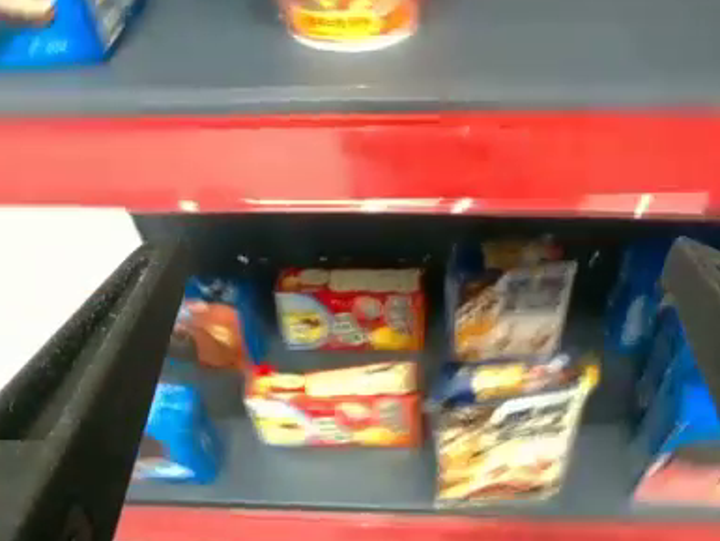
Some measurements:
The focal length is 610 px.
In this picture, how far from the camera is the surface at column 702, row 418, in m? 0.431 m or so.
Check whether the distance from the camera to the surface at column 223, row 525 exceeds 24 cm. Yes
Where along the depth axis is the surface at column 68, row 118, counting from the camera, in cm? I'd estimate 26.8 cm.
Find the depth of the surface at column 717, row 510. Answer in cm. It's about 50.6 cm away.
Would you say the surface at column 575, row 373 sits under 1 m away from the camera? Yes
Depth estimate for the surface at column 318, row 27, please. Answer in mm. Depth: 287 mm.
